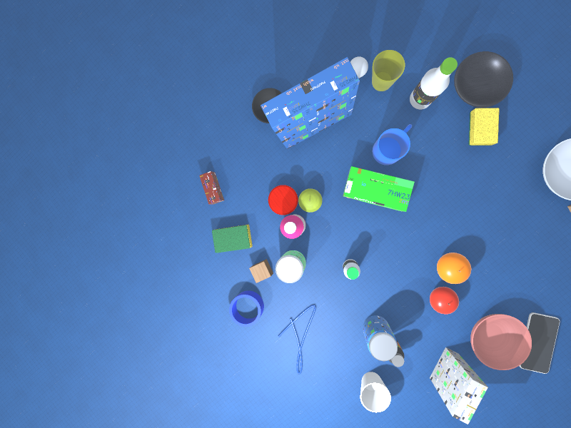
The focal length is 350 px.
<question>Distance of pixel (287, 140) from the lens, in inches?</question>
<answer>35.8 inches.</answer>
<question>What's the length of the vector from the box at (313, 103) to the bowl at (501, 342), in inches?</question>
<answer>31.9 inches.</answer>
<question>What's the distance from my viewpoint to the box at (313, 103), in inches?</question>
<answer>28.7 inches.</answer>
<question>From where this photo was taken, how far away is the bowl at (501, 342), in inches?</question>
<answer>37.2 inches.</answer>
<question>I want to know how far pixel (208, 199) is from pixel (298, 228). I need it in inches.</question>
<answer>11.2 inches.</answer>
